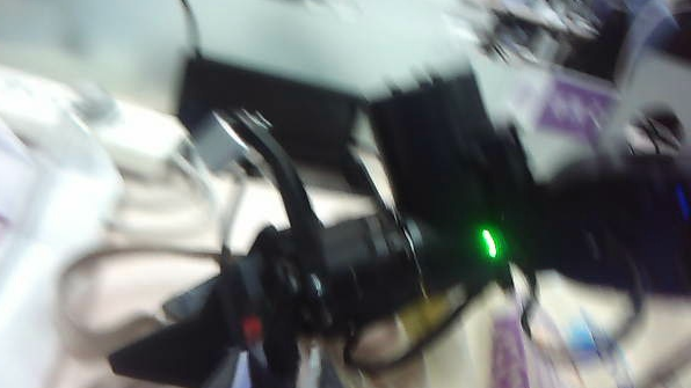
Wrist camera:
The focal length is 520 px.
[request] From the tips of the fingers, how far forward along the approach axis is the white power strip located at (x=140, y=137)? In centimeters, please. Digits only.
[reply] 36.3
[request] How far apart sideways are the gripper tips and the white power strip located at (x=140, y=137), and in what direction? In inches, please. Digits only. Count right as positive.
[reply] -6.6
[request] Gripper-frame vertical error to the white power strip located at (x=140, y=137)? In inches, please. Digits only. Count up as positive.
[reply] -5.8
